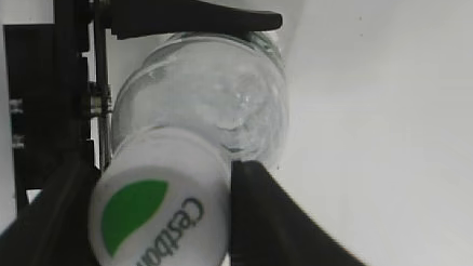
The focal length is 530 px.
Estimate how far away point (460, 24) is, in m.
0.277
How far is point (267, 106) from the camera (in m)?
0.199
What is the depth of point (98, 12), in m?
0.199
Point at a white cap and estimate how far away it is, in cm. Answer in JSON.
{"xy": [160, 200], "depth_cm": 11.1}
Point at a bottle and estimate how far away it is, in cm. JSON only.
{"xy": [201, 108], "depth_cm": 18.6}
